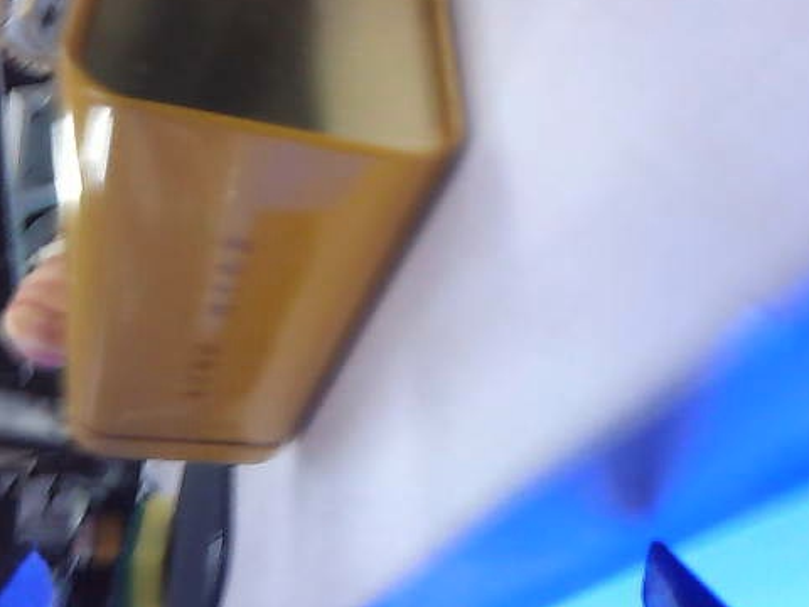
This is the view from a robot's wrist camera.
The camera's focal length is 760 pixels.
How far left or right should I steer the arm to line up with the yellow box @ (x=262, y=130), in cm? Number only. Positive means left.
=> 1.4
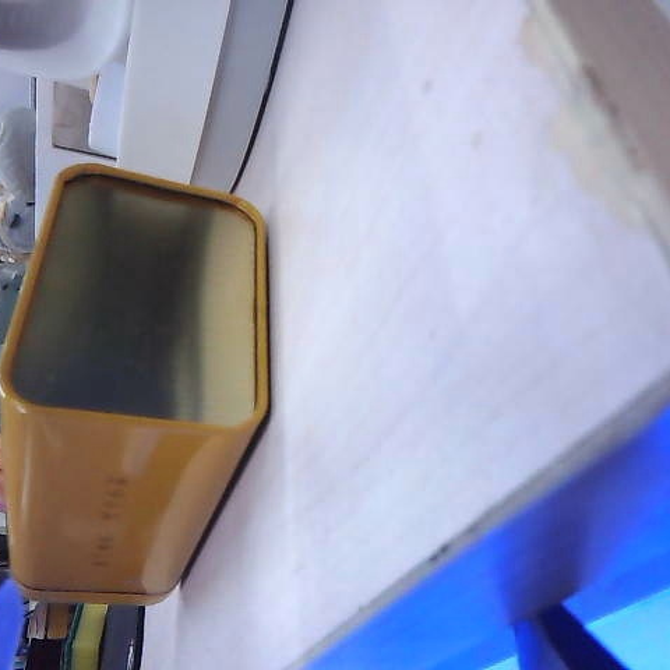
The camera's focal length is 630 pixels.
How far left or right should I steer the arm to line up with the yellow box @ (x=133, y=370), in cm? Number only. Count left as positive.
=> 3.6
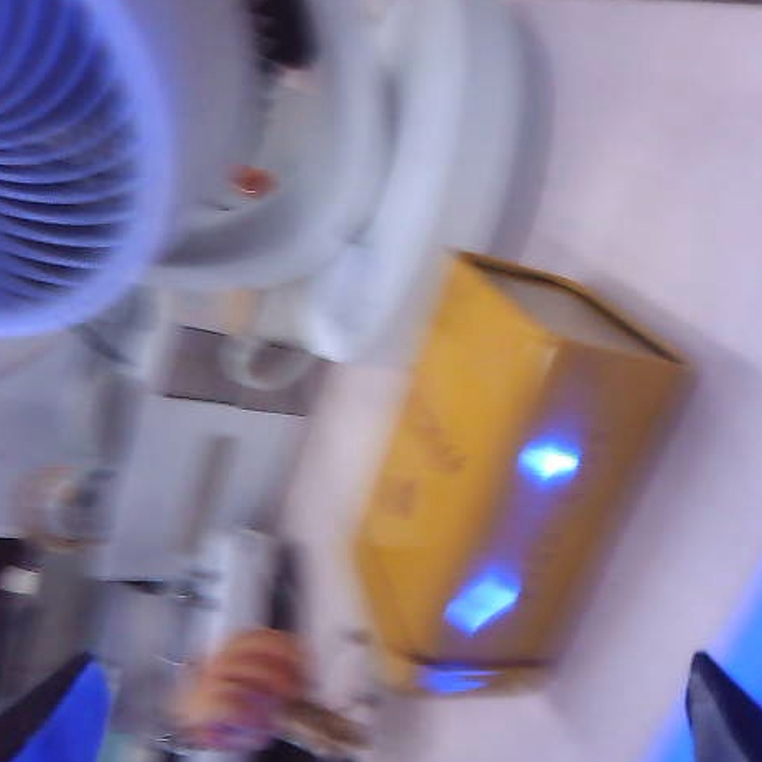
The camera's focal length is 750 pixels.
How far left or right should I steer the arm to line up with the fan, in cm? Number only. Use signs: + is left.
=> 12.8
